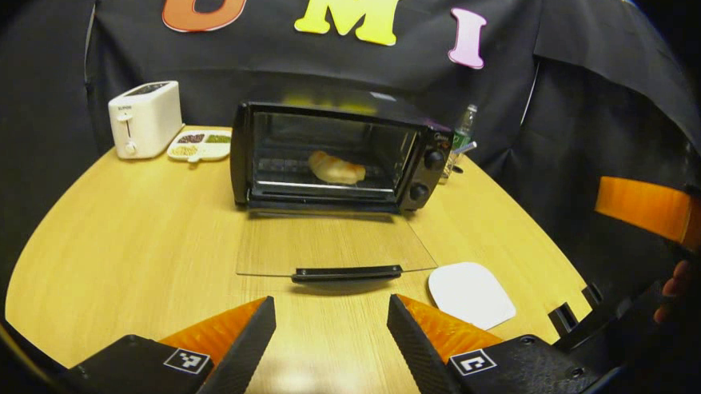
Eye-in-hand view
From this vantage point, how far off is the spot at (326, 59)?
657 mm.
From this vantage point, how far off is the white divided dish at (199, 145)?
486 mm.
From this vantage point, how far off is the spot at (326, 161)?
404 mm.
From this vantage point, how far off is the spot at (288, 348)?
208 mm.
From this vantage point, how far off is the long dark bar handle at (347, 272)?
275 mm.
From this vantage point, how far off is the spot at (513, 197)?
968 mm.
